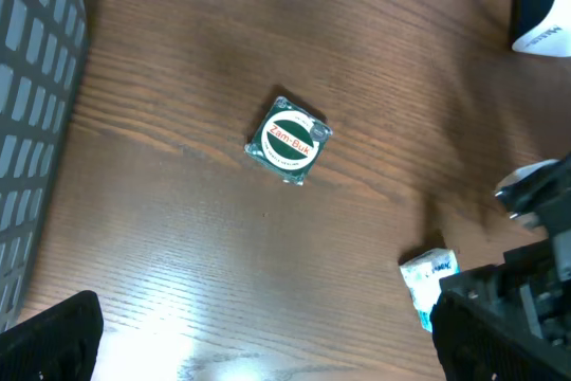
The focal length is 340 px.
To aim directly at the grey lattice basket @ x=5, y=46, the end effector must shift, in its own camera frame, up.
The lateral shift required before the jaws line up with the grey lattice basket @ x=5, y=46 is 135 mm left.
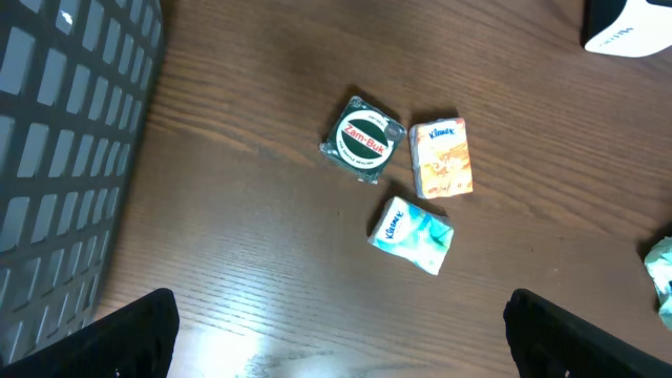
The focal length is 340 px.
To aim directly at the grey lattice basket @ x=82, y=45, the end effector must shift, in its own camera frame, up.
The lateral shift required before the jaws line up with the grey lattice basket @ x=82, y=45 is 135 mm left.
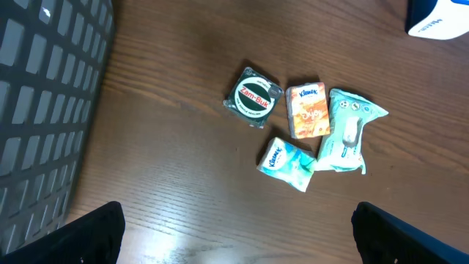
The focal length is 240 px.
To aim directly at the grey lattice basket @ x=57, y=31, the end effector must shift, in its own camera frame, up.
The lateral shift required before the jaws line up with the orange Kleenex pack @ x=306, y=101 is 97 mm right.
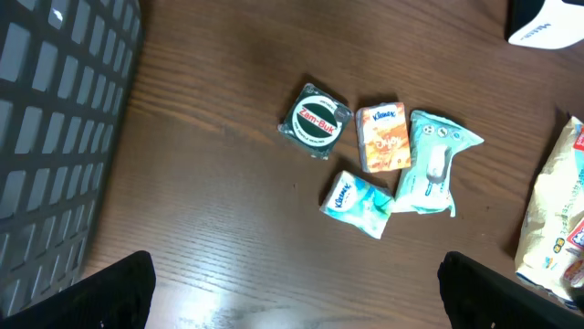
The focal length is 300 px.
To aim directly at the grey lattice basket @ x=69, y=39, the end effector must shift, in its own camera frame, up.
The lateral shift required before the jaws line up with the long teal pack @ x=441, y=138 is 167 mm right.
